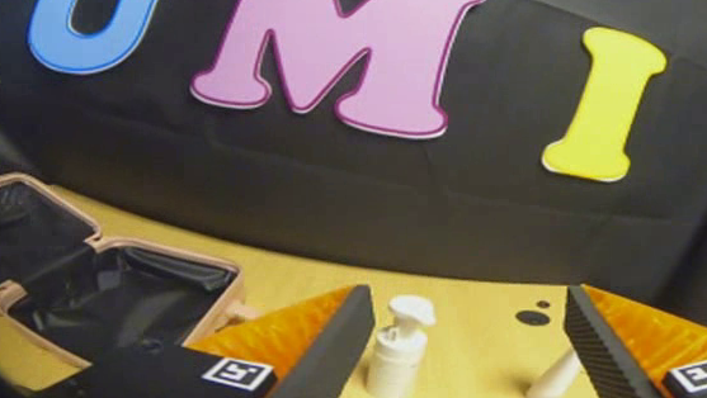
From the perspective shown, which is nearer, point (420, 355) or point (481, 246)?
point (420, 355)

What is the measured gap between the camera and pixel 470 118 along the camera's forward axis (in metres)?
0.54

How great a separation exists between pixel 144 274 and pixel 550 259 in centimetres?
66.7

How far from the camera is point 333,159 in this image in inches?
22.52

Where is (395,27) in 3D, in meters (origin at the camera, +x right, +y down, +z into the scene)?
(0.047, -0.263, 0.497)

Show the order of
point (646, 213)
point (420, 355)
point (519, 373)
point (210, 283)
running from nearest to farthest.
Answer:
point (420, 355)
point (519, 373)
point (210, 283)
point (646, 213)

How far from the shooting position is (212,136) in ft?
1.87

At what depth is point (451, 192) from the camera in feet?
1.93

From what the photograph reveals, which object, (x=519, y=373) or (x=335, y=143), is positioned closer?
(x=519, y=373)

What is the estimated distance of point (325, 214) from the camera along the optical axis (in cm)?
62.3

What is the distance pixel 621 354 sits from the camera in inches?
3.24

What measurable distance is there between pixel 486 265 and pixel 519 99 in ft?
1.07

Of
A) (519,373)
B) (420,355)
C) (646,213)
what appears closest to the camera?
(420,355)

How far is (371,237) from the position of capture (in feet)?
2.10

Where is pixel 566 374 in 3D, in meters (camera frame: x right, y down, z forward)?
(0.203, 0.221, 0.342)

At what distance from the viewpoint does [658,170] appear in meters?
0.56

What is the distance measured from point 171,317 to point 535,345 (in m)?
0.50

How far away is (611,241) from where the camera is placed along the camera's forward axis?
624mm

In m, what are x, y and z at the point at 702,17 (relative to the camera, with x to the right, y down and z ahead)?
(0.624, -0.373, 0.451)

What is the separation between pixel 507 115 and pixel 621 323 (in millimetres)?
495

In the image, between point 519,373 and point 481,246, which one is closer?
point 519,373

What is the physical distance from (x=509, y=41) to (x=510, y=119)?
133 millimetres

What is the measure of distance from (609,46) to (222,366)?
66.2cm
